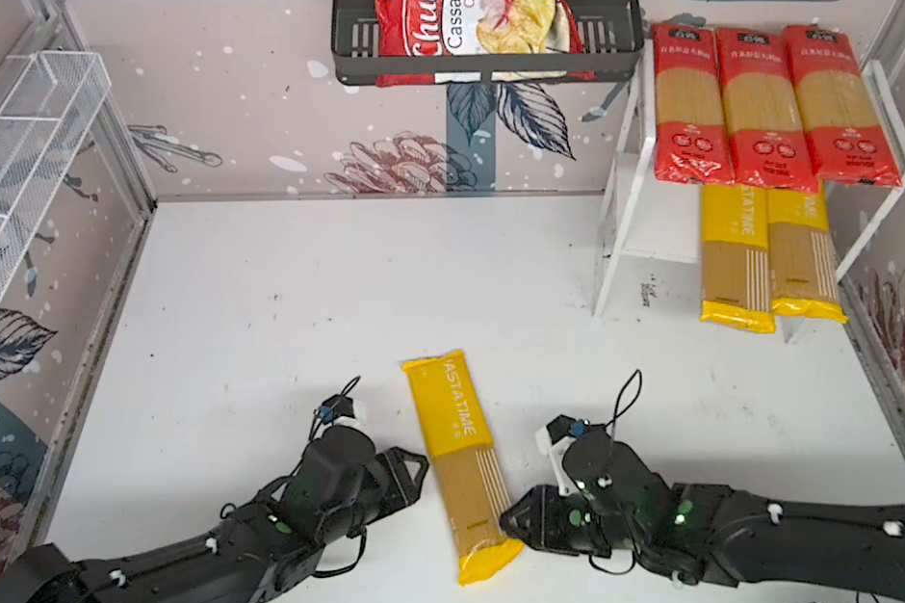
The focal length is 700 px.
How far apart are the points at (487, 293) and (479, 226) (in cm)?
19.9
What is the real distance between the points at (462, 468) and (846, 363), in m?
0.598
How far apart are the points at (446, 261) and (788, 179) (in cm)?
53.5
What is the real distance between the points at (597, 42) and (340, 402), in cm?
58.5
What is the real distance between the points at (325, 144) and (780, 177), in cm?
72.8
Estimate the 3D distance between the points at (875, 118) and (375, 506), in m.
0.733
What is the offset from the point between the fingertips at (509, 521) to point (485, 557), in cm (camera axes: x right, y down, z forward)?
-2.9, 3.8, -1.0
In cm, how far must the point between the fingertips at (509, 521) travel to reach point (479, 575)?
7.0
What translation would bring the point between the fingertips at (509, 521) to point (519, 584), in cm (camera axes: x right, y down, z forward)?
1.0, 7.0, -0.9
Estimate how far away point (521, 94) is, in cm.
114.3
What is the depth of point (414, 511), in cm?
87.7
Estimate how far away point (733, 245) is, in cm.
92.7
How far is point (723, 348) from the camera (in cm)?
103.2
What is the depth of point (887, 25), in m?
1.018
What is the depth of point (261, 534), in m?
0.632
